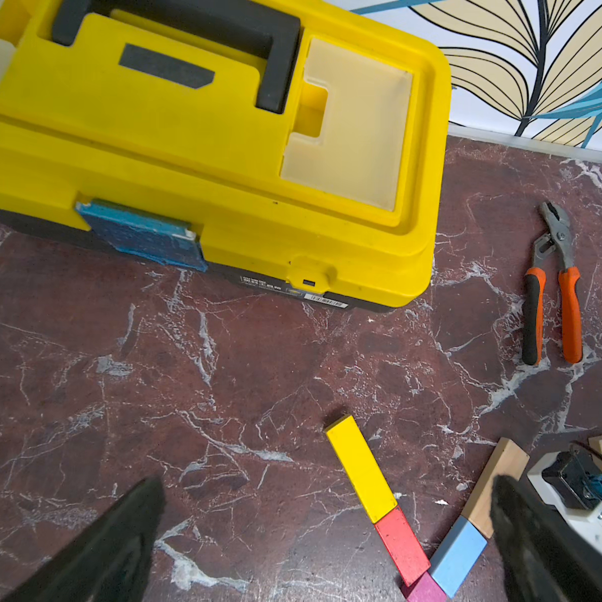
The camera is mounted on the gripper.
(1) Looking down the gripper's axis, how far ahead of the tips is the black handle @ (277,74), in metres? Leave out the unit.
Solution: 0.174
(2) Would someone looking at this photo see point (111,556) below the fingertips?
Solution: yes
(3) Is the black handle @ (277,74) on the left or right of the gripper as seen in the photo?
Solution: left
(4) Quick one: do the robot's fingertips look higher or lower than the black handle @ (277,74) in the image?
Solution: lower
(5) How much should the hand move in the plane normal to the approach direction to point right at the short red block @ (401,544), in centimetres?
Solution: 7.2 to the right, 24.8 down
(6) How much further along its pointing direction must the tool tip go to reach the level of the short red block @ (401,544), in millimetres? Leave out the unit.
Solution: 124
